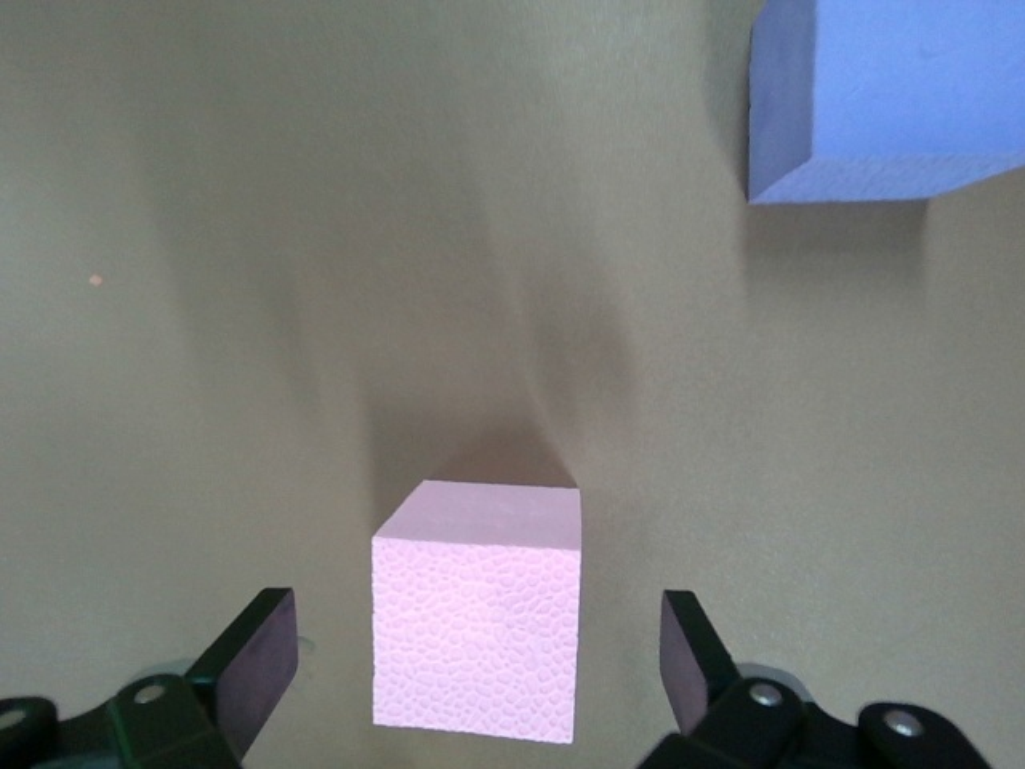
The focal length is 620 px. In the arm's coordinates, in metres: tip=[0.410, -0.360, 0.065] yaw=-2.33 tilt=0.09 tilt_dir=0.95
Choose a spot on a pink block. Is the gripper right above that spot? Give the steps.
Pink block: pixel (474, 559)
Where the gripper would land: (480, 620)
Gap right in the picture: about -0.001 m
Gap up in the picture: about 0.017 m
Picture right, in the arm's axes = (cos(yaw), sin(yaw)) = (cos(-2.33), sin(-2.33)) = (-0.688, -0.725)
Picture up, in the arm's axes = (-sin(yaw), cos(yaw)) = (0.725, -0.688)
Move = gap right * picture right + gap up * picture up = -0.001 * (-0.688, -0.725) + 0.017 * (0.725, -0.688) = (0.013, -0.011) m
Target = tip + move = (0.410, -0.360) + (0.013, -0.011) = (0.423, -0.371) m
Distance to move = sqrt(0.013^2 + (-0.011)^2) = 0.017 m
Lined up (within 0.02 m)? 0.017 < 0.02, so yes
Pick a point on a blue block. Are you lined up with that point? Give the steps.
Blue block: pixel (888, 100)
Where the gripper would land: (480, 620)
Gap right in the picture: about 0.103 m
Gap up in the picture: about 0.134 m
Picture right, in the arm's axes = (cos(yaw), sin(yaw)) = (cos(-2.33), sin(-2.33)) = (-0.688, -0.725)
Picture up, in the arm's axes = (-sin(yaw), cos(yaw)) = (0.725, -0.688)
Move = gap right * picture right + gap up * picture up = 0.103 * (-0.688, -0.725) + 0.134 * (0.725, -0.688) = (0.026, -0.167) m
Target = tip + move = (0.410, -0.360) + (0.026, -0.167) = (0.436, -0.527) m
Distance to move = sqrt(0.026^2 + (-0.167)^2) = 0.169 m
Lined up (within 0.02 m)? 0.169 >= 0.02, so no
